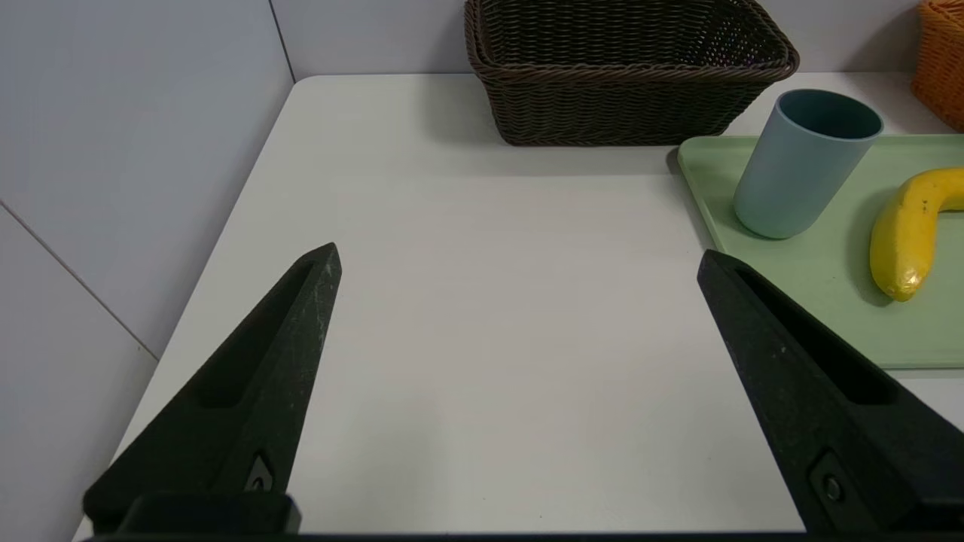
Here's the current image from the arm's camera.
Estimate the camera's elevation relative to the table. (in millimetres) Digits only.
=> 297
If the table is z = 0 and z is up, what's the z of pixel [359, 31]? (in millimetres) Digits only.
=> 54
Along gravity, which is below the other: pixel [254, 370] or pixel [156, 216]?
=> pixel [156, 216]
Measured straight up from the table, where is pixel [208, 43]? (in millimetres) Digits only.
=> 113
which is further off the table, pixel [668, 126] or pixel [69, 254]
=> pixel [69, 254]
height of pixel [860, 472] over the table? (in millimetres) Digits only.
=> 223
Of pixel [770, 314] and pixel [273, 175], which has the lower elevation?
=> pixel [273, 175]
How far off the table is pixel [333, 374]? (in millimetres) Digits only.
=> 0
